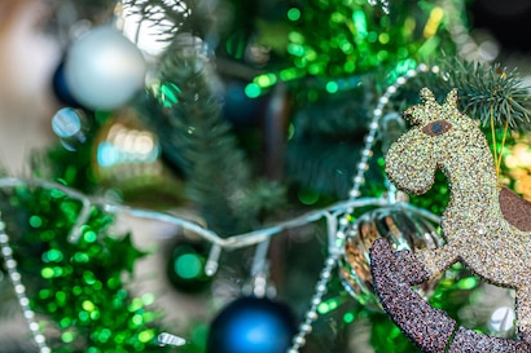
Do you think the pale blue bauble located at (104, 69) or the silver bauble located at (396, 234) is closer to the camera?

the silver bauble

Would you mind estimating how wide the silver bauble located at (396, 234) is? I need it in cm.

about 5.3 centimeters

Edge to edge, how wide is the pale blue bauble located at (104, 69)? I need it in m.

about 0.054 meters

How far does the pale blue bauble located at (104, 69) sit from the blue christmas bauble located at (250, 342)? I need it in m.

about 0.229 meters

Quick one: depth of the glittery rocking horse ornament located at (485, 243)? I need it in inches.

about 24.9 inches

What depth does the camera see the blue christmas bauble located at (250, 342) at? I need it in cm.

about 75.6 centimeters

